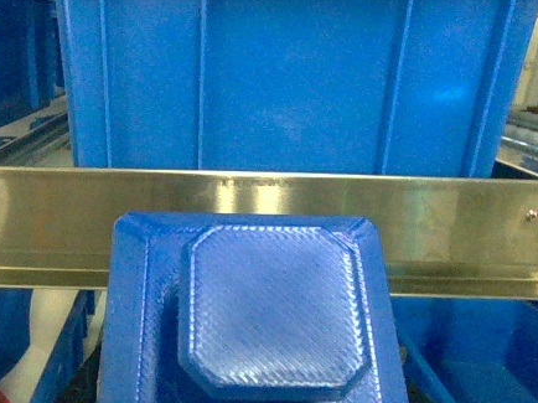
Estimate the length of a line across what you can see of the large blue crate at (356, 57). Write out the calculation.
Real size ≈ 31.6 cm
Edges: (64, 52), (522, 61)
Size in the image = √((522 − 64)² + (61 − 52)²) = 458 px
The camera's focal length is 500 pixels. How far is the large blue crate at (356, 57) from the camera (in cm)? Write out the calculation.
Depth = focal length × real size / size in the image = 500 × 31.6 / 458 = 34.5 cm
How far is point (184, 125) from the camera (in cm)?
35.7
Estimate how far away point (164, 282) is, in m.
0.069
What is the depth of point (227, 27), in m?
0.330
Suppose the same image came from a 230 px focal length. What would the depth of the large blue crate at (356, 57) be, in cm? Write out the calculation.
Depth = focal length × real size / size in the image = 230 × 31.6 / 458 = 15.9 cm
